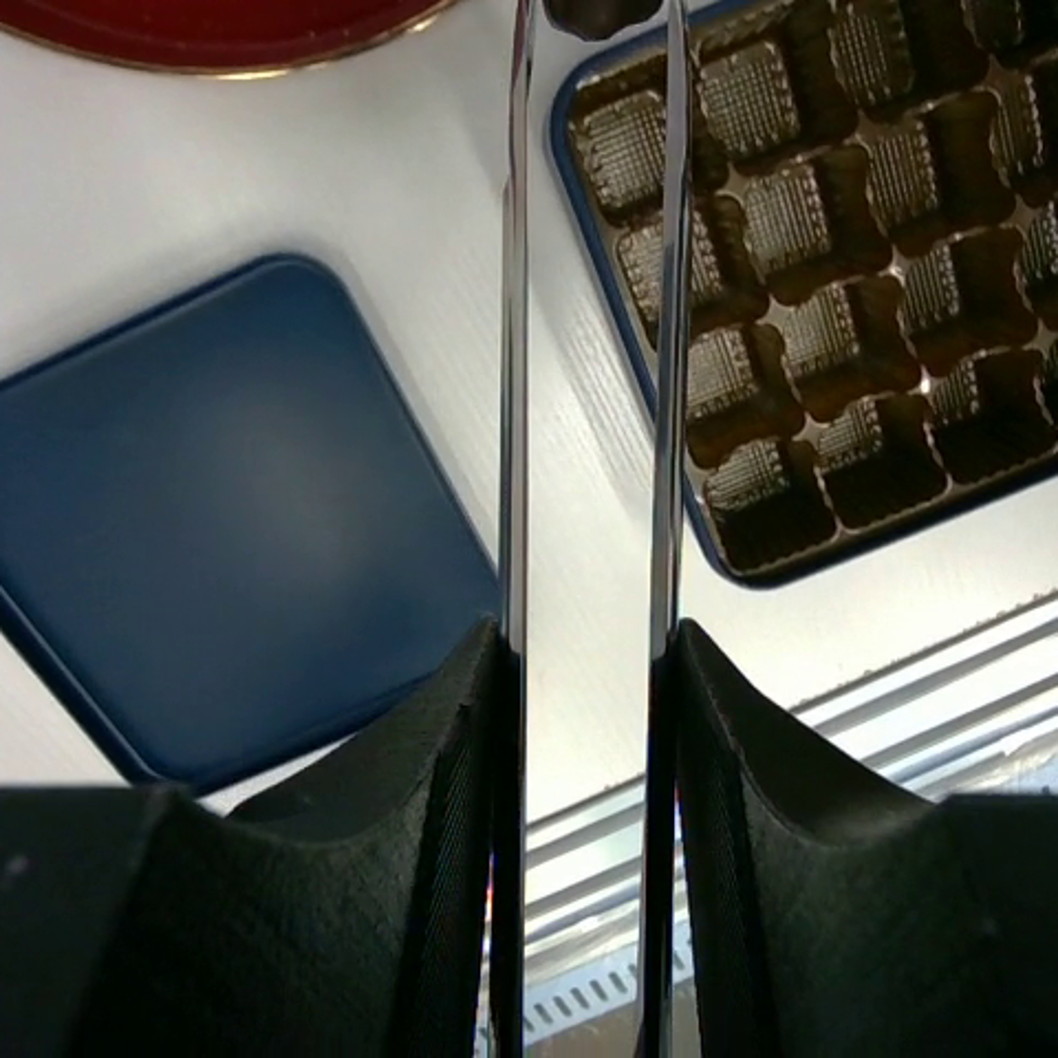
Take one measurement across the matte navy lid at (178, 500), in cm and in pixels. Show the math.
Real span ~ 18.6 cm
Opposite edges: (94, 341), (309, 746)
Span in pixels = sqrt((309 - 94)**2 + (746 - 341)**2) = 459 px
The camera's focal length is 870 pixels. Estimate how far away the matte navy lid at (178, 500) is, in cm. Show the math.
Depth = focal length * real span / span in pixels = 870 * 18.6 / 459 = 35.3 cm
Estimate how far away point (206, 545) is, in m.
0.34
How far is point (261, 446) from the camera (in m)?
0.33
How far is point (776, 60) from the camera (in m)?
0.29
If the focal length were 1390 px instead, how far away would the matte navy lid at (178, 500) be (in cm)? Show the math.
Depth = focal length * real span / span in pixels = 1390 * 18.6 / 459 = 56.3 cm
